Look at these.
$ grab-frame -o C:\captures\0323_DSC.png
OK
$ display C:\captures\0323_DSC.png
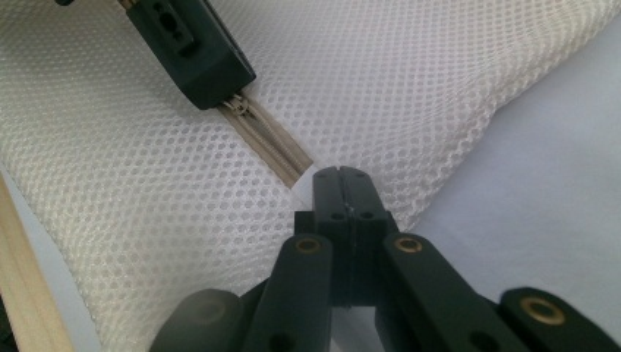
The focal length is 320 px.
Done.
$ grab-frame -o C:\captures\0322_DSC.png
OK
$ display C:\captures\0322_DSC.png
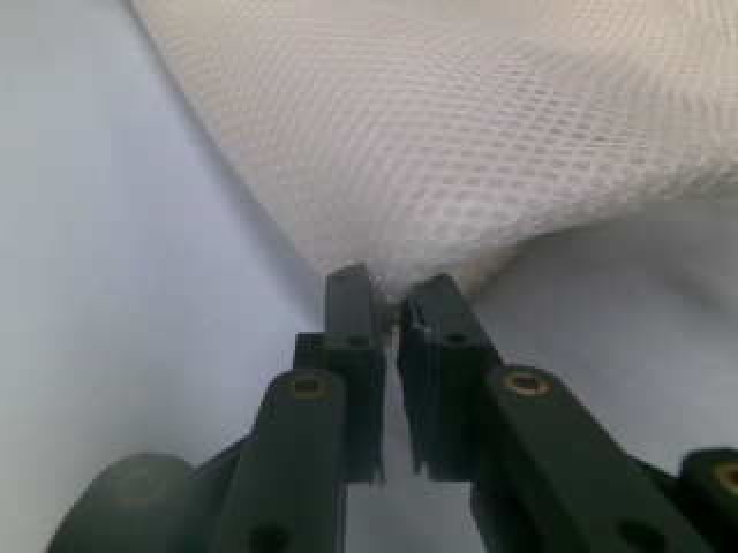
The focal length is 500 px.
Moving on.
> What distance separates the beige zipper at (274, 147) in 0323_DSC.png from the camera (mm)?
104 mm
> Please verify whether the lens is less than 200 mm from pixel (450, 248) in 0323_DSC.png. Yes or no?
Yes
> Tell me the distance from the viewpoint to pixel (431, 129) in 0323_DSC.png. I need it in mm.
103 mm
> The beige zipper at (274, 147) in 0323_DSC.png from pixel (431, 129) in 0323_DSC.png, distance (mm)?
51 mm
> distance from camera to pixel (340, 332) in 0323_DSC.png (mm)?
95 mm
